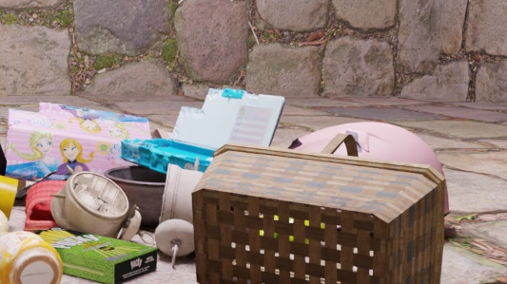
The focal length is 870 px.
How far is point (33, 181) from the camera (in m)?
1.24
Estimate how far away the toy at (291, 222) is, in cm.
110.0
